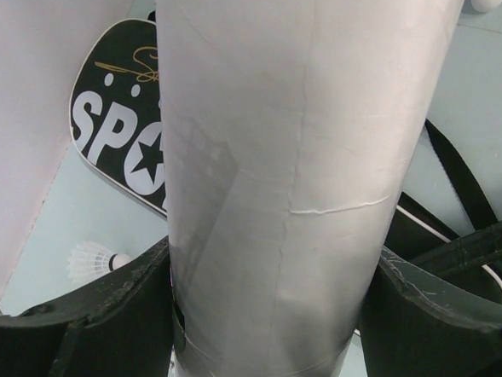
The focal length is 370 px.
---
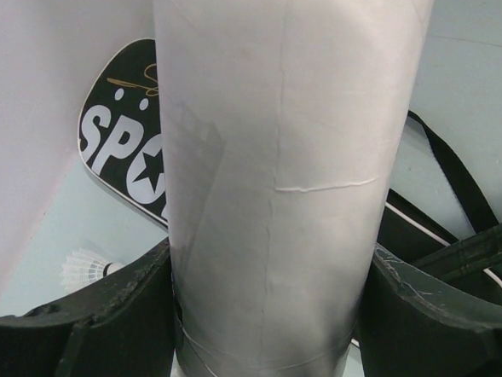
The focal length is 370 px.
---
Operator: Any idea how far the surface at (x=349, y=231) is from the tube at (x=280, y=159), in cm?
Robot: 2.5
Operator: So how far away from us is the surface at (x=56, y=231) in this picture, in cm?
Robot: 63.9
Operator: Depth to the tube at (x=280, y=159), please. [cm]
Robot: 7.1
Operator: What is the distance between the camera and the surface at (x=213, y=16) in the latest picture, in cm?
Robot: 6.4
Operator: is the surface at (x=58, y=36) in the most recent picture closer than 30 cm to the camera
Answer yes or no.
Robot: No
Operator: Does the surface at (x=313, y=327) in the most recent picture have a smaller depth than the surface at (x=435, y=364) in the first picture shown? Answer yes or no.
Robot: No
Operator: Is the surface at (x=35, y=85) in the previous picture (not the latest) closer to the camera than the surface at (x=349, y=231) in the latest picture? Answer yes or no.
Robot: No
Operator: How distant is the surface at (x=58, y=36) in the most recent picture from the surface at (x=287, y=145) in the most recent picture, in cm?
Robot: 66.6
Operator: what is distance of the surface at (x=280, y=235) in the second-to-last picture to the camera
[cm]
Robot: 7.6
